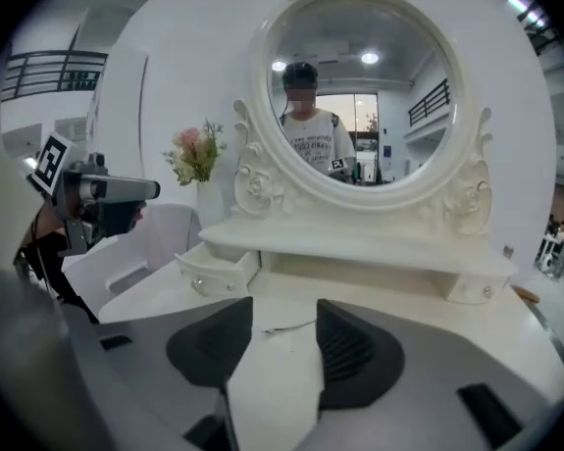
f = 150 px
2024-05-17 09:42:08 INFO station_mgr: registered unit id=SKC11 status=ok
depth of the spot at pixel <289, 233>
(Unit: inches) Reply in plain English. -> The spot at pixel <289, 233> appears at a camera distance of 12.4 in.
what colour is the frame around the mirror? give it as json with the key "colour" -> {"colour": "white"}
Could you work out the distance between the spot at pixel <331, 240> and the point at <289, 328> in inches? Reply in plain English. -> Going straight from the spot at pixel <331, 240> to the point at <289, 328> covers 6.7 in.
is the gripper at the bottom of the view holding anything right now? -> no, it looks empty
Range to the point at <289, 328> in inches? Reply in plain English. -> The point at <289, 328> sits 7.7 in from the camera.
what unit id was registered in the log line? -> SKC11
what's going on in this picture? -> a gripper is reaching toward a white vanity table with an ornate mirror, in which a person's reflection can be seen.
